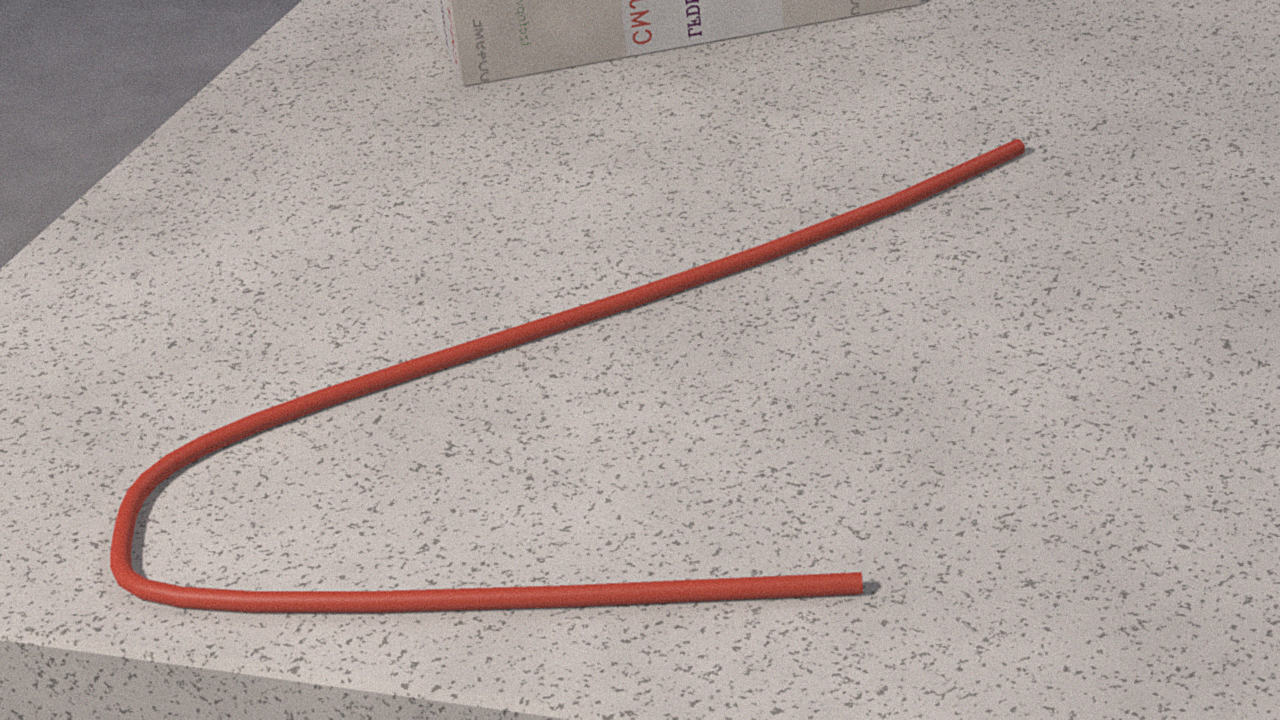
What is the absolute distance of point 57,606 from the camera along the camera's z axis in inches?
23.72

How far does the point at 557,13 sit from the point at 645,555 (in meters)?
0.289

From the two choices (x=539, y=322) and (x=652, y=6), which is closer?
(x=539, y=322)

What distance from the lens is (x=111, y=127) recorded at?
8.484 feet

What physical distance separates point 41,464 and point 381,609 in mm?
123

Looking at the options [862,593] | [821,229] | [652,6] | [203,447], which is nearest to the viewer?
[862,593]

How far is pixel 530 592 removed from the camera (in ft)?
1.908

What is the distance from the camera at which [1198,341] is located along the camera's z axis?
0.659m

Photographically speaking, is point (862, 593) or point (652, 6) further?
point (652, 6)

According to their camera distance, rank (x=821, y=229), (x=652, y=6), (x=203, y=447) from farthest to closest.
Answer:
(x=652, y=6) → (x=821, y=229) → (x=203, y=447)

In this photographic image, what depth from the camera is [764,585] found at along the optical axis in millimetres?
576

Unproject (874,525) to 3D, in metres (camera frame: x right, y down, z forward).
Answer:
(0.054, 0.038, 0.600)

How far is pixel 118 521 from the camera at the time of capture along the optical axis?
2.045 ft

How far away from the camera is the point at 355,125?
32.52 inches

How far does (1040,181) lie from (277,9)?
216.5 cm

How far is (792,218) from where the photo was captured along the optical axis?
74.1cm

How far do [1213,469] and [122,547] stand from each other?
0.257m

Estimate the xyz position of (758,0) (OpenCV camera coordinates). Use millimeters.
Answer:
(39, -118, 854)

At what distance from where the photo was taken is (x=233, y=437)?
2.157 feet

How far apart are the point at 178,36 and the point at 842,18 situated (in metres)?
2.012

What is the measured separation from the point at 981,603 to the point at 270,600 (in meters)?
0.160

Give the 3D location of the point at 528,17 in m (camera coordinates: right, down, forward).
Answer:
(-0.036, -0.111, 0.838)

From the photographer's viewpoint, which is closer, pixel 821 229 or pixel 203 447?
pixel 203 447
